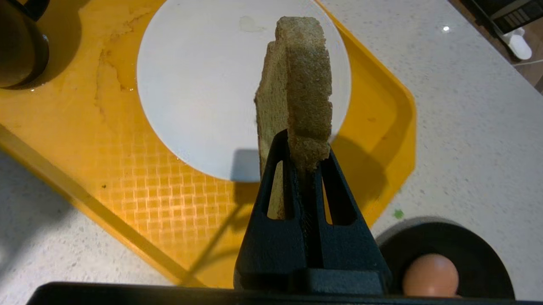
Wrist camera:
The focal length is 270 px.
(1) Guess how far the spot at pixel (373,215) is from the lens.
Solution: About 265 mm
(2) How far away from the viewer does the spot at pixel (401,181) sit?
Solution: About 271 mm
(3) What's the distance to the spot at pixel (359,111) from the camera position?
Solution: About 296 mm
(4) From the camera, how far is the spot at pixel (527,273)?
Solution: About 326 mm
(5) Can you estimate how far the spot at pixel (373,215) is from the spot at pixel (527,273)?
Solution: About 232 mm
